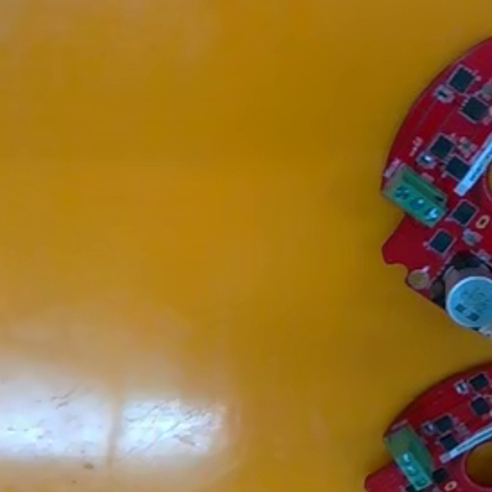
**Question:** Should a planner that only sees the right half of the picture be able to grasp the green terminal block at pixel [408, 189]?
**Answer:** yes

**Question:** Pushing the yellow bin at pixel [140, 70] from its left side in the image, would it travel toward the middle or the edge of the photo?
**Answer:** the middle

